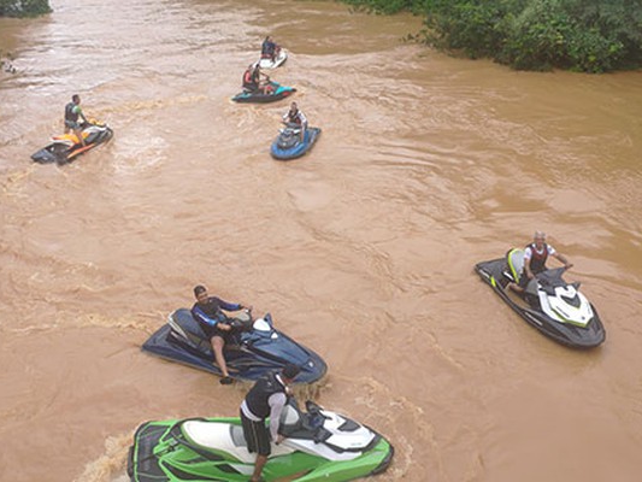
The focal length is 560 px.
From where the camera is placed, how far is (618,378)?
296 inches

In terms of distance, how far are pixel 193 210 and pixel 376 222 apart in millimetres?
3942

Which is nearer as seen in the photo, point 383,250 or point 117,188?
point 383,250

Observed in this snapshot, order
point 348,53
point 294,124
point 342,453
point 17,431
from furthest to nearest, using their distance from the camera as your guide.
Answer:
point 348,53
point 294,124
point 17,431
point 342,453

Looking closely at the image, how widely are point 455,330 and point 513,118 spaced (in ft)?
30.2

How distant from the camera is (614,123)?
1522cm

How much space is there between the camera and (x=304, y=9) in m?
30.3

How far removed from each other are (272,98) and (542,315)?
1169 centimetres

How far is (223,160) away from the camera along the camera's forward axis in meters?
14.1

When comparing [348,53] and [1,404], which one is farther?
[348,53]

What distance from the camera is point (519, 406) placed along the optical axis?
7221 millimetres

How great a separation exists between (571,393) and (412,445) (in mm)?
2343

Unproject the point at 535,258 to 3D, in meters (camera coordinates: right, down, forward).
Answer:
(3.31, 0.27, 8.56)

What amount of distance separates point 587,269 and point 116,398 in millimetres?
7930

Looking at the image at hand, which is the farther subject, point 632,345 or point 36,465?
point 632,345

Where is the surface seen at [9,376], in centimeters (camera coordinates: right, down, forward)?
(-441, 192, 797)

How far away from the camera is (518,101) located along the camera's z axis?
16842mm

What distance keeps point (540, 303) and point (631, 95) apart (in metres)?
12.1

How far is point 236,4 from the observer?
3258 cm

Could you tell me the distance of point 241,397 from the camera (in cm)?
746

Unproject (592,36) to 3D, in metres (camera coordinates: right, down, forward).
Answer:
(9.13, -6.88, 18.65)

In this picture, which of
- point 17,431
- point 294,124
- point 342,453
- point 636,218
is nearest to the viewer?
point 342,453

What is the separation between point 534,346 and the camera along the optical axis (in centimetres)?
812
